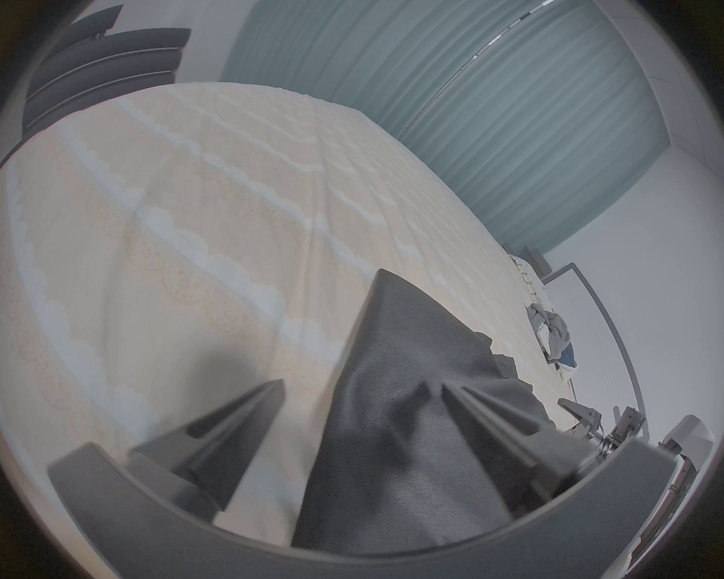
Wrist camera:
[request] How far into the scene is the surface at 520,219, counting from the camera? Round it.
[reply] I'd estimate 134 cm.
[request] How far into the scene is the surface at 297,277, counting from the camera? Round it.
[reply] I'd estimate 11 cm.
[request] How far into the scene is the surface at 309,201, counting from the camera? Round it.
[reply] I'd estimate 16 cm.
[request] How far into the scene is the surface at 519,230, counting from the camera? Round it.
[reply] I'd estimate 142 cm.
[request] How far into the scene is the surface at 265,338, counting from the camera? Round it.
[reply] I'd estimate 9 cm.
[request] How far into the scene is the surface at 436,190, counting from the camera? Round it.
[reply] I'd estimate 62 cm.
